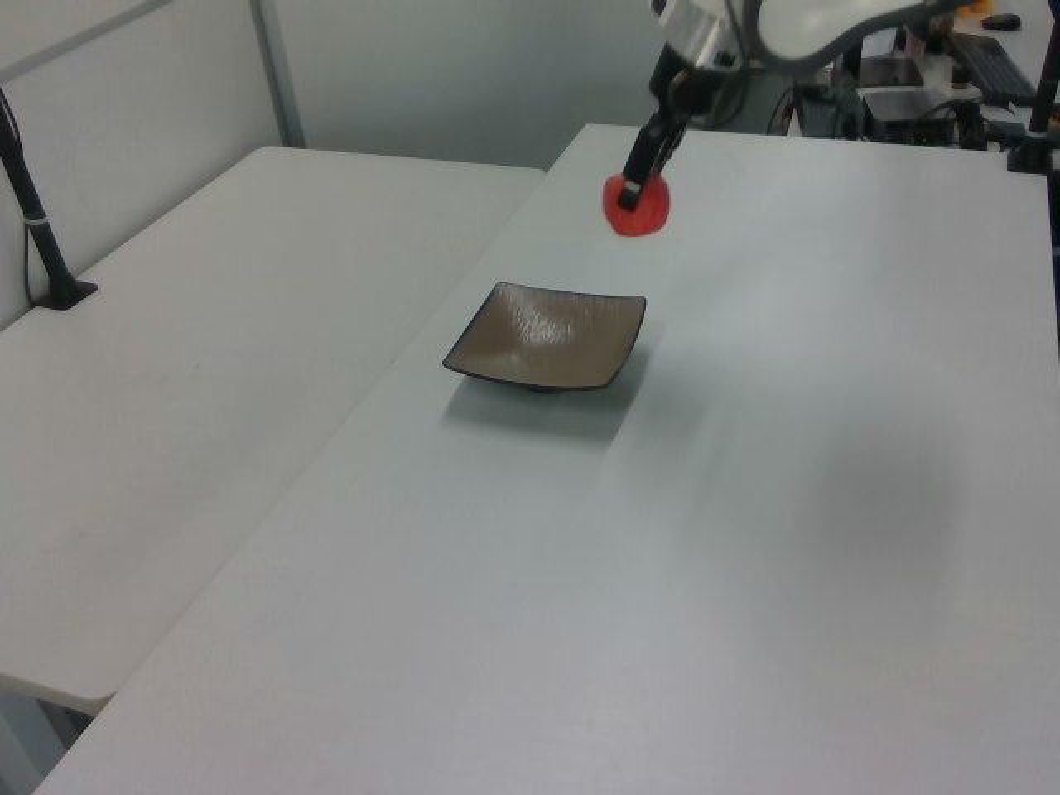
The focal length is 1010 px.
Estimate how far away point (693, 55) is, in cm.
100.8
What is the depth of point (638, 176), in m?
1.08
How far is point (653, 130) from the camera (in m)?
1.05
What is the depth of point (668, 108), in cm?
105.3
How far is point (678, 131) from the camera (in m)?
1.08
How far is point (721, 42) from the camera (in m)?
0.99
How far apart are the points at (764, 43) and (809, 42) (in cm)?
3.9
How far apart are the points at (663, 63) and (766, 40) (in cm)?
17.3
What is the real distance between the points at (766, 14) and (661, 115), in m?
0.20
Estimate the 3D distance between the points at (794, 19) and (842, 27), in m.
0.04
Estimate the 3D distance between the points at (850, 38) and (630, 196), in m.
0.31
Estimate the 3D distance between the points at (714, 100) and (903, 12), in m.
0.24
